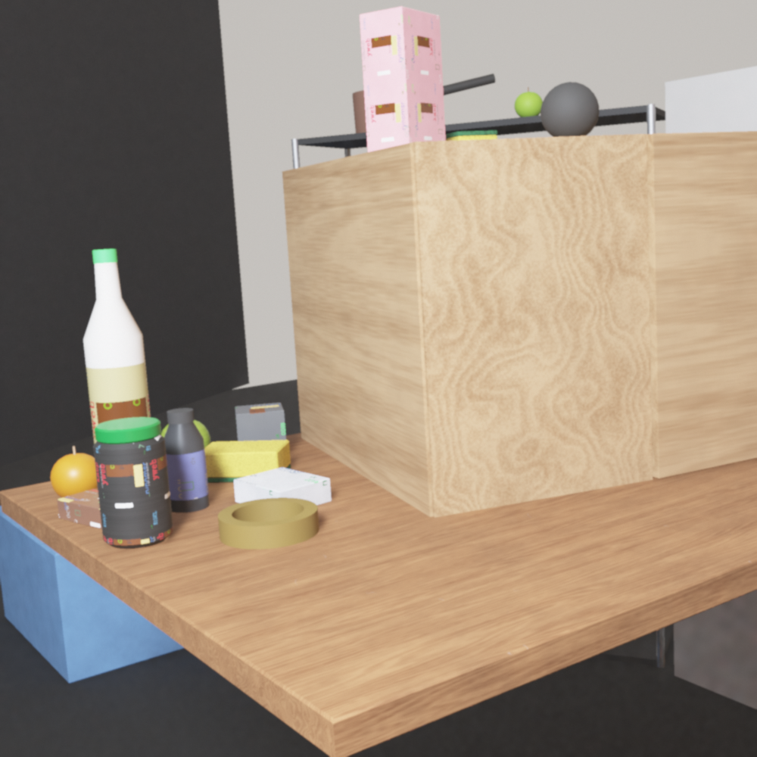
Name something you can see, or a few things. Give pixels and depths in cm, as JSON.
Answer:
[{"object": "ball", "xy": [569, 110], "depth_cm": 115.6}]

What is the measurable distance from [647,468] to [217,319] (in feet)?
16.923

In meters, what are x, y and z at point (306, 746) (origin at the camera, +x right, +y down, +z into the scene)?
(-0.139, 0.710, 1.985)

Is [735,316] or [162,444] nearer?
[162,444]

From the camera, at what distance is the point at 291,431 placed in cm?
497.0

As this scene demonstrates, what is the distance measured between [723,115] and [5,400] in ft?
11.815

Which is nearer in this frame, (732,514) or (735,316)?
(732,514)

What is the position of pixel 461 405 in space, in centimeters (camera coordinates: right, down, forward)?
(8.9, 2.9, 110.2)

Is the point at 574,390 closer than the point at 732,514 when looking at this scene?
No

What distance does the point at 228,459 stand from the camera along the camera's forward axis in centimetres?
130.4

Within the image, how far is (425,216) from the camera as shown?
3.475 feet

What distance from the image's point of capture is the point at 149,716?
214.7 centimetres

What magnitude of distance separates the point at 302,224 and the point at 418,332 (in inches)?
16.02

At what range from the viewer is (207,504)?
3.933ft

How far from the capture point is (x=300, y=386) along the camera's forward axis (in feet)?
4.996

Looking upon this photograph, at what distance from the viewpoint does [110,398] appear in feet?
4.394

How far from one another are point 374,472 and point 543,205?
38.5cm

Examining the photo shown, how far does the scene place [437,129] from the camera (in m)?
1.341
